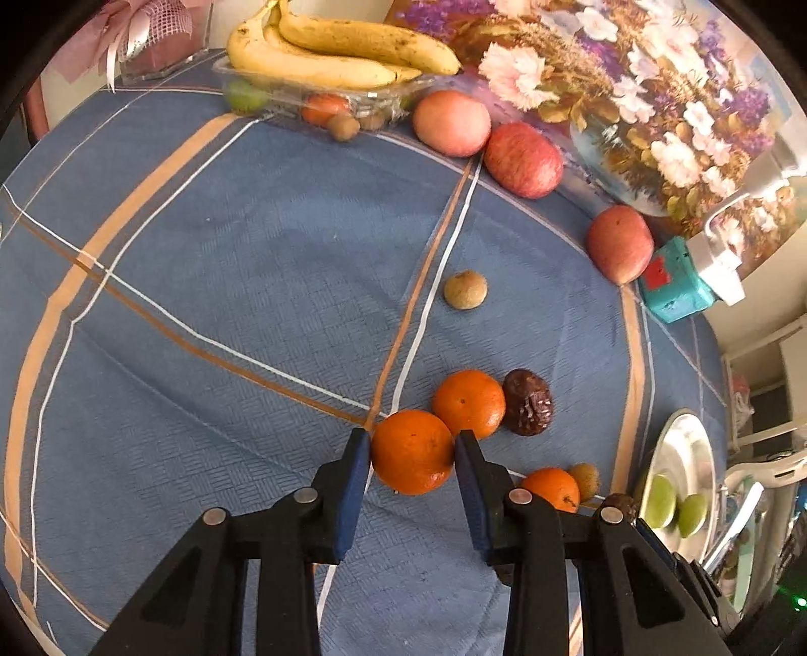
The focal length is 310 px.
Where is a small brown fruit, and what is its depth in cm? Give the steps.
Position in the image: (466, 290)
Edges: (446, 301), (486, 281)
Span in pixels = √((486 − 446)² + (301 − 281)²) = 45 px
Real span ≈ 2.8 cm
Depth = focal length × real span ÷ span in pixels = 310 × 2.8 ÷ 45 = 19.3 cm
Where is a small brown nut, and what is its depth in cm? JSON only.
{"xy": [528, 399], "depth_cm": 14.9}
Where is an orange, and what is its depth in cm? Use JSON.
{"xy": [413, 445], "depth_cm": 11.2}
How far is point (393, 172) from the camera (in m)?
0.210
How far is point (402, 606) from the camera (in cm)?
12.4
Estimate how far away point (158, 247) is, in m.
0.136
